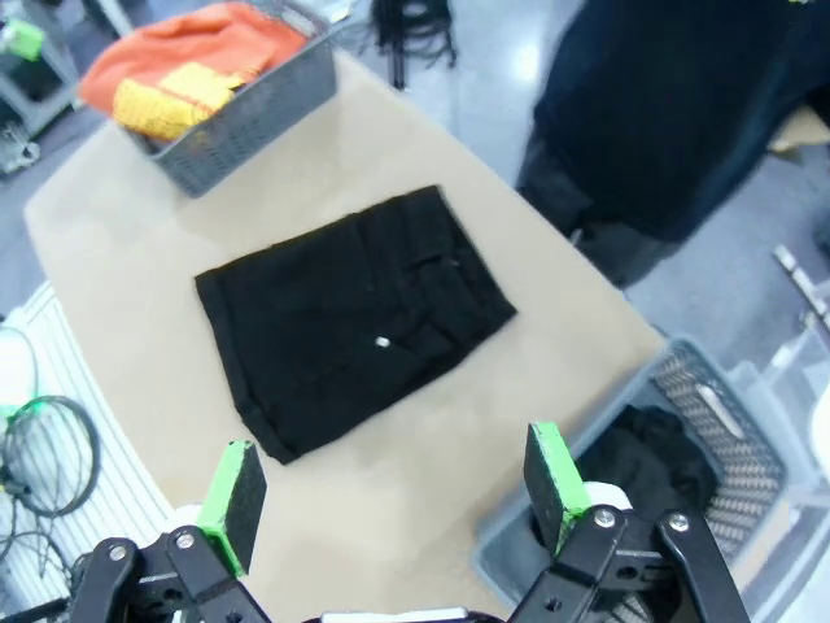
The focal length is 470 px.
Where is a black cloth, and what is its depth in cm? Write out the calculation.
Location: (335, 321)
Opposite edges: (227, 377), (476, 252)
Span in pixels = √((476 - 227)² + (377 - 252)²) = 279 px
Physical span ≈ 32.3 cm
Depth = focal length × physical span / span in pixels = 470 × 32.3 / 279 = 54.4 cm
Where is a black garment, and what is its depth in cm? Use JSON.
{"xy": [643, 454], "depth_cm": 40.3}
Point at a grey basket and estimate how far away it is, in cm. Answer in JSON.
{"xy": [214, 148], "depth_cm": 54.7}
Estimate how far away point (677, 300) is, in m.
1.474
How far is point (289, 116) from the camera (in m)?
0.606
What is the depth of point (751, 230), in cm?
154.6
